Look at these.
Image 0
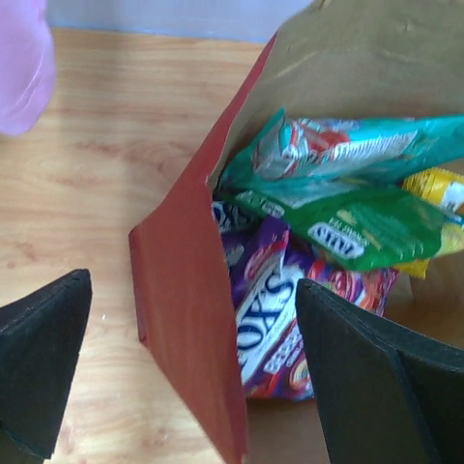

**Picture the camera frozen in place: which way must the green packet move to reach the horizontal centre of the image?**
left

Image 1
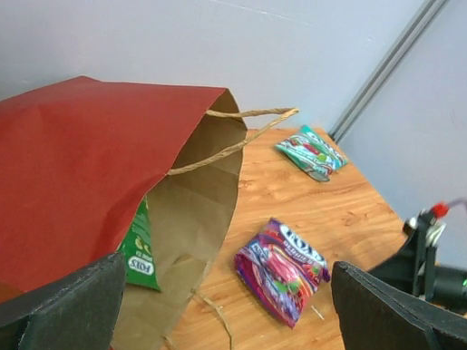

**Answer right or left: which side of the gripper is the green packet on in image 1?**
left

